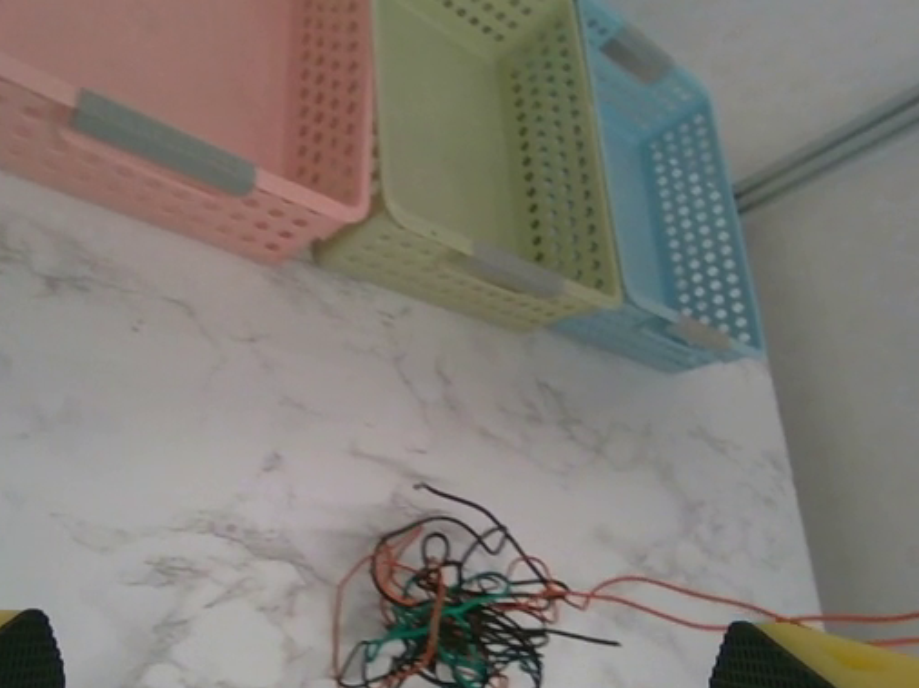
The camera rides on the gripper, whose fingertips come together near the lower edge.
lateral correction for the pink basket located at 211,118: left
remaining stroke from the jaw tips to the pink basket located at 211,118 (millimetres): 386
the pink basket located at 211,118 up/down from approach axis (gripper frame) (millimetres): up by 32
